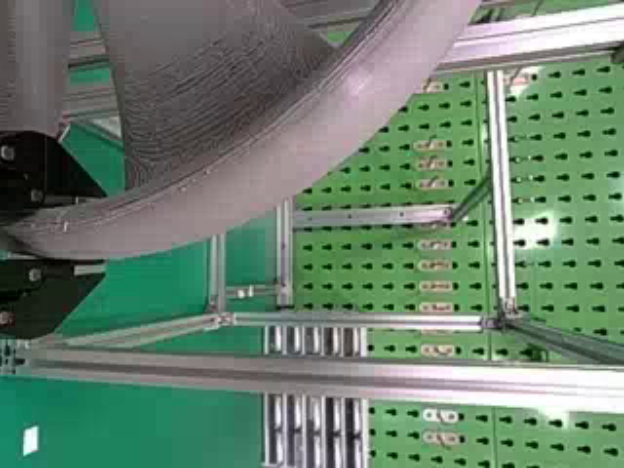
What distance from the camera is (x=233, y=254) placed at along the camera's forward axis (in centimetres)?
77.5

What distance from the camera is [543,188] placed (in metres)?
1.028

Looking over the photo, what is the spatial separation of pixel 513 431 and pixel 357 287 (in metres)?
0.478

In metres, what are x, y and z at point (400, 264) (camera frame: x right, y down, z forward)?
(0.216, 0.075, 1.064)

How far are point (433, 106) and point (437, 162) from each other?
14.5cm

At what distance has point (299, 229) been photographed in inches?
43.80

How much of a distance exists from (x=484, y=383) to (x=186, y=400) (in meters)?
0.443

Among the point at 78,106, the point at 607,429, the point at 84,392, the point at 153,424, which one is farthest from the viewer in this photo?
the point at 607,429

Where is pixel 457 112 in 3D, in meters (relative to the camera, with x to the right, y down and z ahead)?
(0.355, -0.301, 1.074)

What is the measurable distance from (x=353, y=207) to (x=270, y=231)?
227 millimetres

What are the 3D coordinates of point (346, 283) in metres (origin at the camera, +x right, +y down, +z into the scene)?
(0.084, 0.127, 1.081)

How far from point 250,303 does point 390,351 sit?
39.9cm

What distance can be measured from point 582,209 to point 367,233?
1.587ft

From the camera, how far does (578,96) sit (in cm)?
103.4

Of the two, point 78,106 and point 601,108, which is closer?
point 78,106

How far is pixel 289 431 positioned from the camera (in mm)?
915

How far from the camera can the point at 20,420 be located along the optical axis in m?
0.298

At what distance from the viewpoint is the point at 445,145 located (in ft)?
3.515

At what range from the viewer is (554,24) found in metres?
0.255

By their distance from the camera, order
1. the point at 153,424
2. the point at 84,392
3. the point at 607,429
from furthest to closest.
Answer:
the point at 607,429 > the point at 153,424 > the point at 84,392

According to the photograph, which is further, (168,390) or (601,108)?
(601,108)

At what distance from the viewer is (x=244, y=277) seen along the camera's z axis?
32.68 inches

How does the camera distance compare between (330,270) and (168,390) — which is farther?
(330,270)
